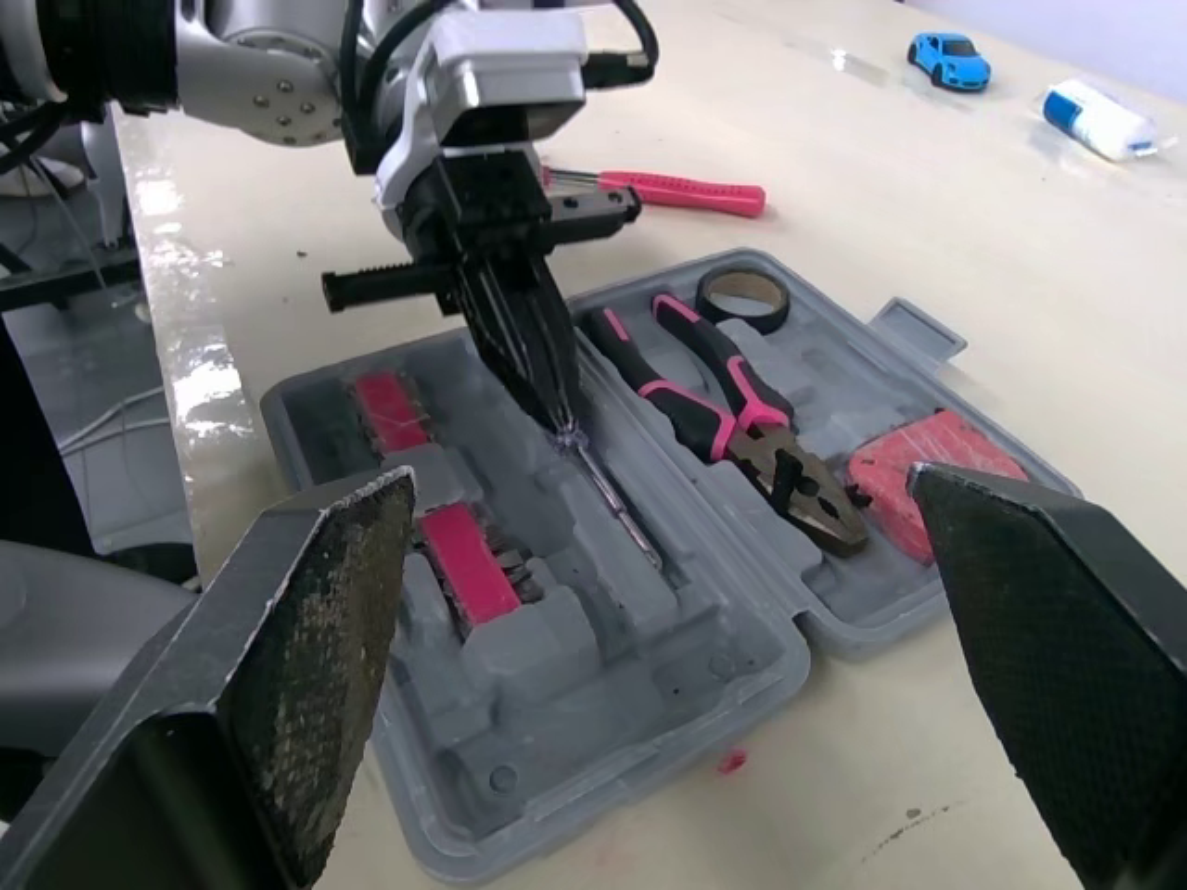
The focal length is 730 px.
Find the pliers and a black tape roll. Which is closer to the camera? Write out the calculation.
Pliers: at (752, 436), depth ~ 27.7 cm
Black tape roll: at (739, 282), depth ~ 35.1 cm
Compare the depths: 27.7 < 35.1
Closer to the camera: pliers
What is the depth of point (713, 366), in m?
0.30
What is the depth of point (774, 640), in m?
0.21
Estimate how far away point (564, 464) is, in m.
0.27
